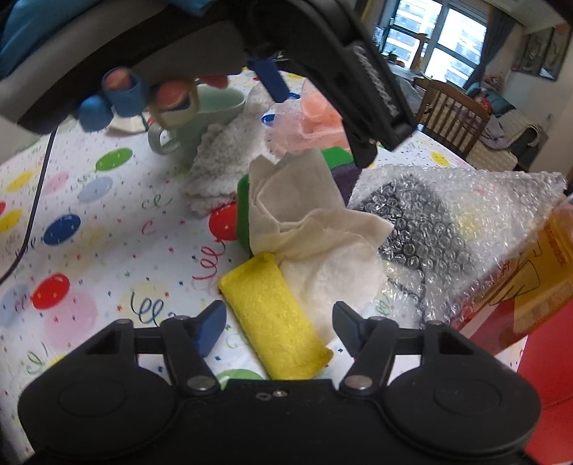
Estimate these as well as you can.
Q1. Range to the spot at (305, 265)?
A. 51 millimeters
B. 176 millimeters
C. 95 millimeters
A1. B

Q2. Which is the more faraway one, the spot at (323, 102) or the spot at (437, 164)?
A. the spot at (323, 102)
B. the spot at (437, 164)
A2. B

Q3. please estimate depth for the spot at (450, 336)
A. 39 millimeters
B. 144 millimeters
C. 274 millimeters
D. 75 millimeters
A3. D

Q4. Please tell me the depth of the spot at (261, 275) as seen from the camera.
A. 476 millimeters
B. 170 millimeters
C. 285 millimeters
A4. B

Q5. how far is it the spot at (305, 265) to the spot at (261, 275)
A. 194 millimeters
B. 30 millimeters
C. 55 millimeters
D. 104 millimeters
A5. B

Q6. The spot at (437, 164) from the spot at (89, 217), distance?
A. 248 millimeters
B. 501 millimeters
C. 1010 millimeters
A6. B

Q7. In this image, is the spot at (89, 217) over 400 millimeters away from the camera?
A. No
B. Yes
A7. A

